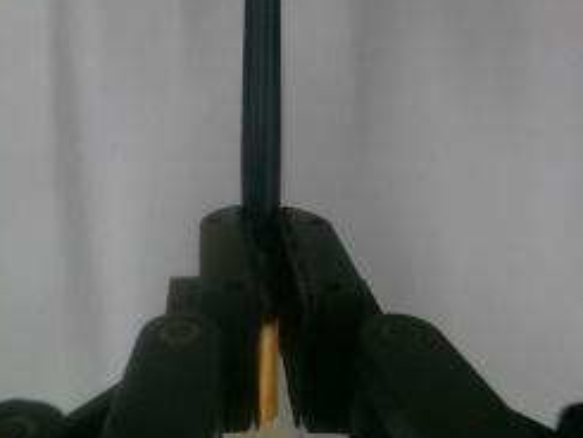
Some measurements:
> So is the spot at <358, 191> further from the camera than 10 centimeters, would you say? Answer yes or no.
yes
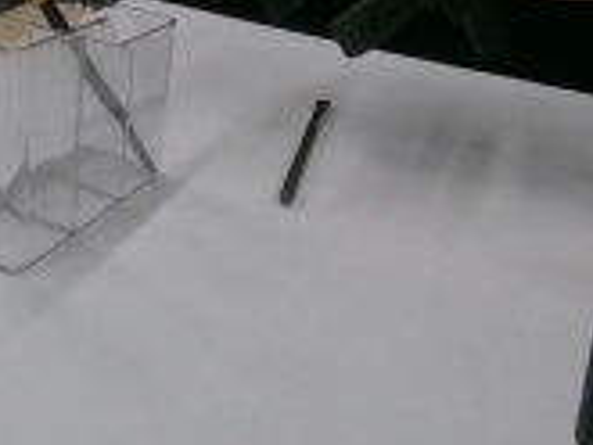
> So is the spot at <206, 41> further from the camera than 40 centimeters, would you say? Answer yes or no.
yes
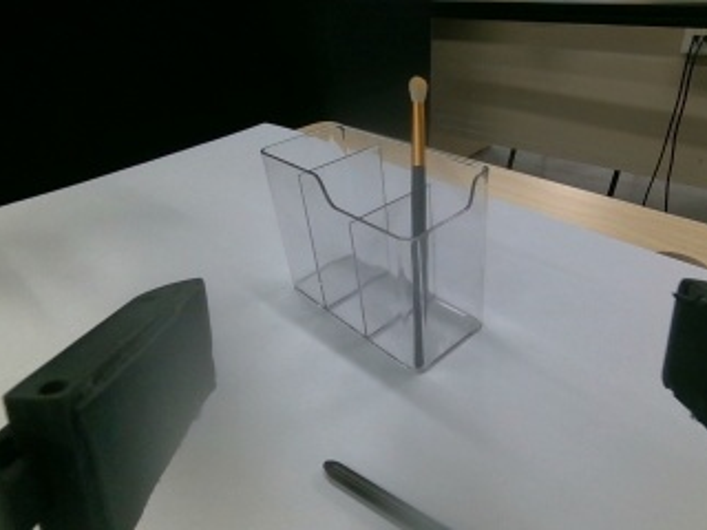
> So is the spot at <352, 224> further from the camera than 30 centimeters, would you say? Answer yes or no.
no
